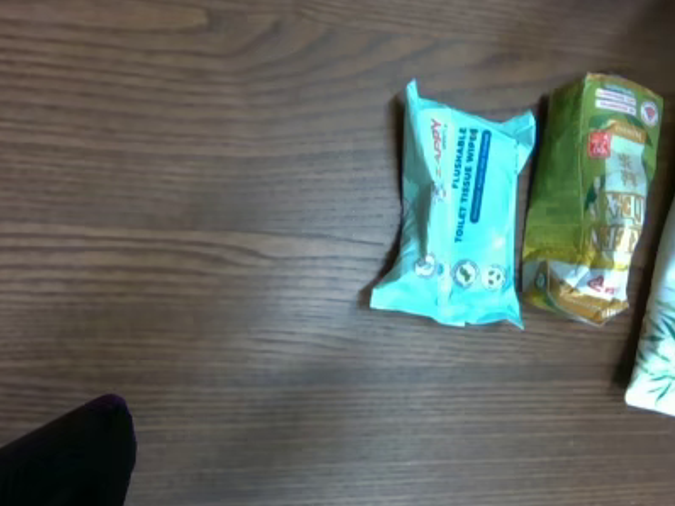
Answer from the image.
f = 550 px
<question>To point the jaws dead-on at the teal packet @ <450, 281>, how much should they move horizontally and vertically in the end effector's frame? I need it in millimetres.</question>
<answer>right by 20 millimetres, then down by 75 millimetres</answer>
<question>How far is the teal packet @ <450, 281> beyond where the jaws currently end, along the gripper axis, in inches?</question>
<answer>6.8 inches</answer>
